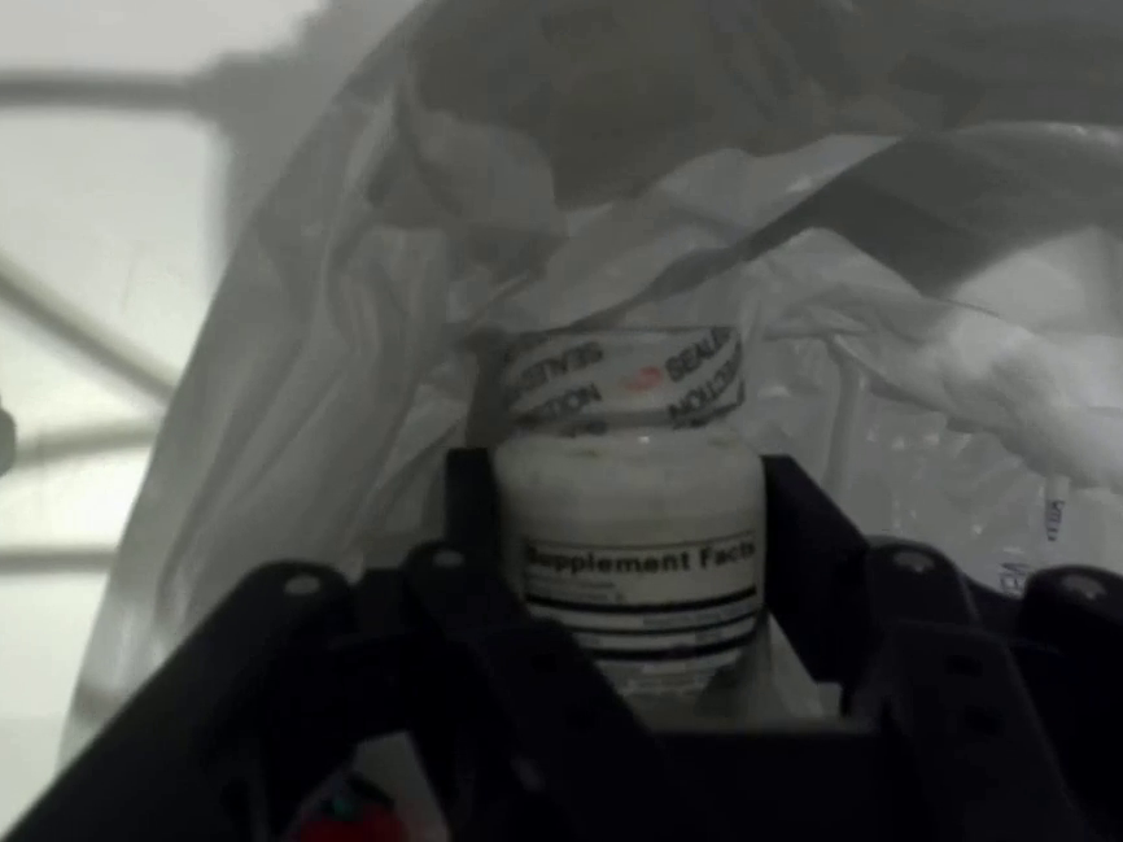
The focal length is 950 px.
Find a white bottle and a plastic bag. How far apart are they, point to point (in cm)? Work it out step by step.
White bottle: pixel (633, 506), depth: about 13.9 cm
Plastic bag: pixel (881, 126), depth: about 16.9 cm
Difference across the image: about 8.1 cm
Depth difference = 16.9 - 13.9 = 3.0 cm
Total distance = sqrt(difference across the image^2 + depth difference^2) = sqrt(8.1^2 + 3.0^2) = 8.6 cm
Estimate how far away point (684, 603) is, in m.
0.140
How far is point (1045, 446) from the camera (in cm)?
19.1
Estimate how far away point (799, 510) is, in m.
0.143
